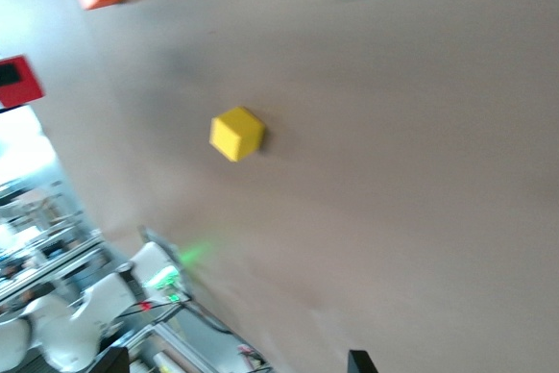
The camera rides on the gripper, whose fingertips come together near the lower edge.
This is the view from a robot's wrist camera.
Q1. From fingertips to the yellow cube, what's the distance in inches?
A1. 15.0

